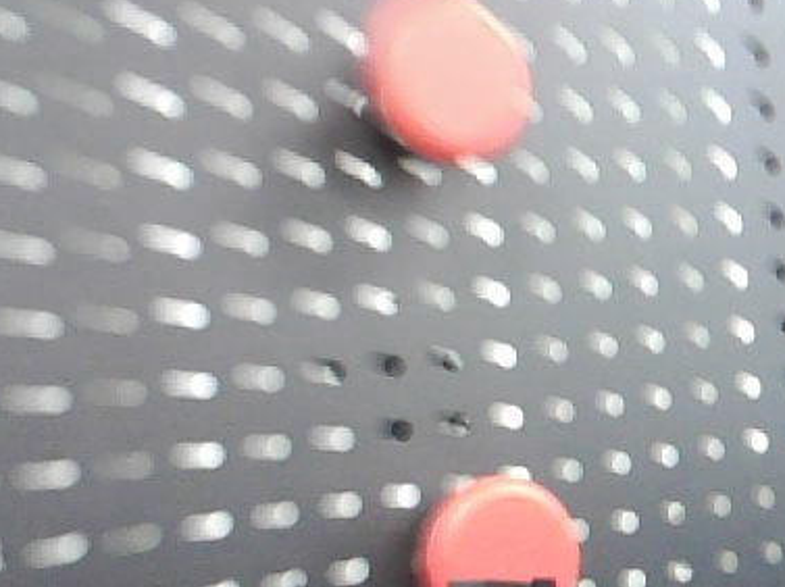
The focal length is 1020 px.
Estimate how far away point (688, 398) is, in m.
0.28
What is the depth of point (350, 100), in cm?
24.5
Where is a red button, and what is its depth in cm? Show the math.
Pixel: (446, 67)
Endpoints: (363, 72), (529, 72)
Span in pixels = 529 - 363 = 166 px
True span ≈ 3.9 cm
Distance from the camera = focal length × true span / span in pixels = 1020 × 3.9 / 166 = 24.0 cm
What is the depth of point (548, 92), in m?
0.27
